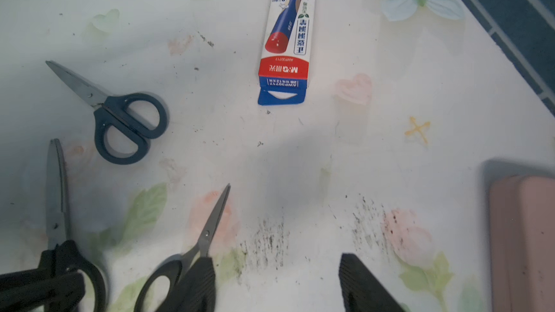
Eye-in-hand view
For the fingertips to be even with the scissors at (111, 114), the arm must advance 0.137 metres.
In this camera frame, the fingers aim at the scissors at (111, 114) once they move up.
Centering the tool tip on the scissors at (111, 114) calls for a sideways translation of 0.157 metres to the left.
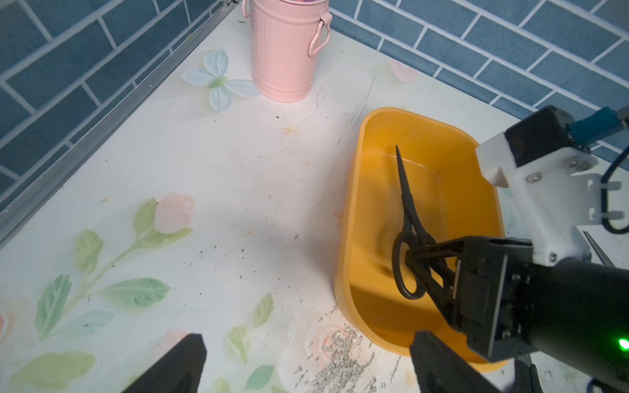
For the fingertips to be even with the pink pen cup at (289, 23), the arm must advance 0.235 metres.
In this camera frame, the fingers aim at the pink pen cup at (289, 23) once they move up.
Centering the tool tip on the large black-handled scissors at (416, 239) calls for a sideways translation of 0.120 metres to the right.
